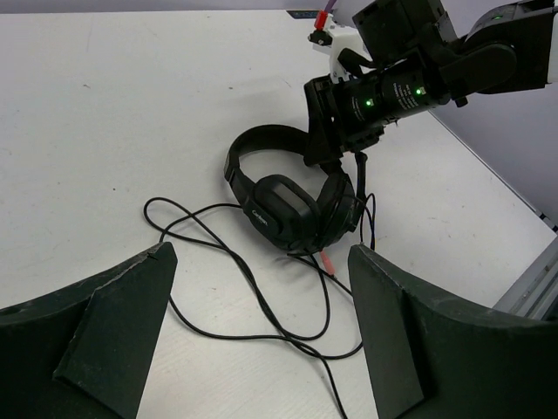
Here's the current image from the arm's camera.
depth difference (the pink plug located at (328,261) farther than the surface at (131,261)): 11.5 inches
d(the pink plug located at (328,261), the headphones located at (292,210)): 3.7 inches
est. distance the surface at (268,105) to the surface at (414,110): 10.4 inches
